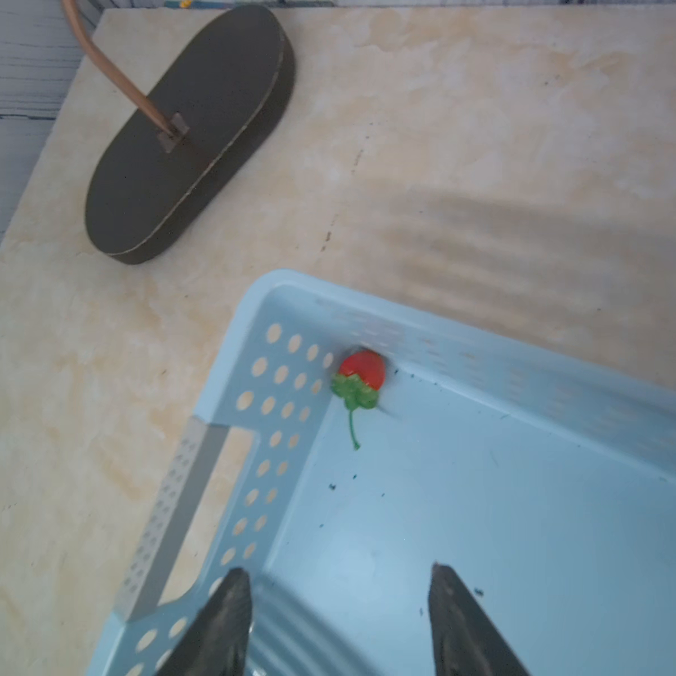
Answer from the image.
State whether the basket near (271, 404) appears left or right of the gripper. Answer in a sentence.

Measured against the claw, the basket near (271, 404) lies left.

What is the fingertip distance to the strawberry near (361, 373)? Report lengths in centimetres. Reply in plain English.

Straight-line range from the fingertips to the strawberry near (361, 373): 10.9 cm.

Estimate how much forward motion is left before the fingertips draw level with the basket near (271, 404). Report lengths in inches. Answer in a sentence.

Ignoring sideways offset, the basket near (271, 404) is ahead of the fingertips along the gripper's axis by 3.1 in.

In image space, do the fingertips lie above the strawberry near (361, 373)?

No.

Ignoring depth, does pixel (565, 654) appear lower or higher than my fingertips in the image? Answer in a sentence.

In the image, pixel (565, 654) appears lower than the fingertips.

